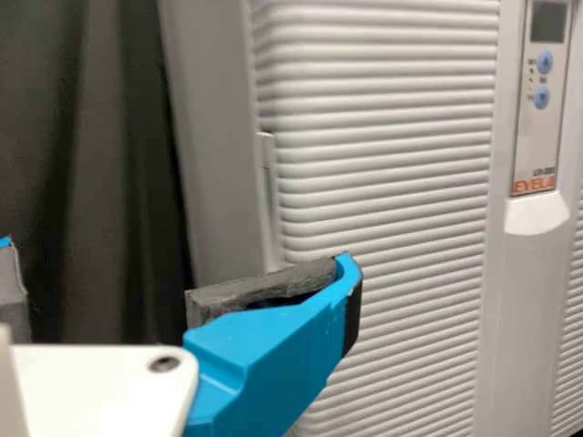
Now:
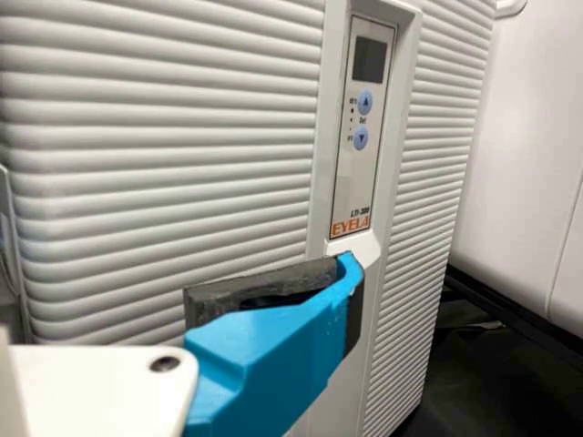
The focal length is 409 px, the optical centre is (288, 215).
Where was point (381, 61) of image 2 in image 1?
[561, 22]
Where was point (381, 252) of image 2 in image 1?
[570, 215]
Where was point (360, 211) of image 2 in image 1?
[543, 171]
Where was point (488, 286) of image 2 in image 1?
out of view
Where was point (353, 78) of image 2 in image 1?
[532, 40]
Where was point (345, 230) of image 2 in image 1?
[528, 189]
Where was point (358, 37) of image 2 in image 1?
[535, 4]
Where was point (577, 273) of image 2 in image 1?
out of view
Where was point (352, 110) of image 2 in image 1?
[531, 70]
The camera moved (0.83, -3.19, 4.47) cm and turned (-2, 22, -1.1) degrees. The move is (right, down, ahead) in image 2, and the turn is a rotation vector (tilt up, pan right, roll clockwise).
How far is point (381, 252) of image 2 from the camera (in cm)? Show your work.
Match in image 1: (570, 215)
Lens distortion: small
Without the rotation = (570, 215) rotated by (2, -22, 1.1) degrees = (379, 205)
Shift in y = 205 − 252 = -47 px
Pixels from centre = 205 − 215 = -10 px
Depth = (focal length × move down − pixels from centre × move ahead) / shift = (409 × (-3.19) − (-10) × 4.47) / (-47) = (-1304.71 − (-44.7)) / (-47) = -1260.01 / (-47) = 26.8 cm
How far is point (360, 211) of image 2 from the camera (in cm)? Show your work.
Match in image 1: (543, 171)
Lens distortion: small
Without the rotation = (543, 171) rotated by (2, -22, 1.1) degrees = (361, 166)
Shift in y = 166 − 211 = -45 px
Pixels from centre = 166 − 215 = -49 px
Depth = (focal length × move down − pixels from centre × move ahead) / shift = (409 × (-3.19) − (-49) × 4.47) / (-45) = (-1304.71 − (-219.03)) / (-45) = -1085.68 / (-45) = 24.1 cm
